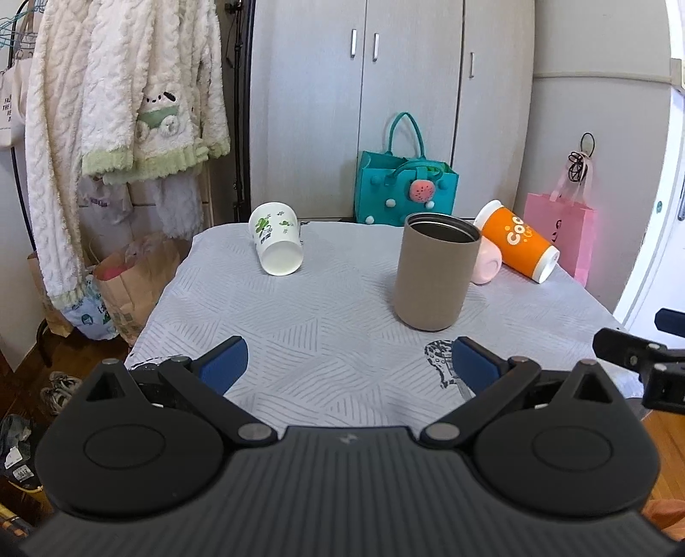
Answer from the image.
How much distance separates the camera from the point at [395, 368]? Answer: 26.3 centimeters
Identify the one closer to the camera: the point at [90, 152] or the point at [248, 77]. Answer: the point at [90, 152]
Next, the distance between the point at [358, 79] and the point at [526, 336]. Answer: 88.7 centimeters
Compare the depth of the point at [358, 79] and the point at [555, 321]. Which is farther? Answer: the point at [358, 79]
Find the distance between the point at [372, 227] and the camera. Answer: 54.4 centimeters
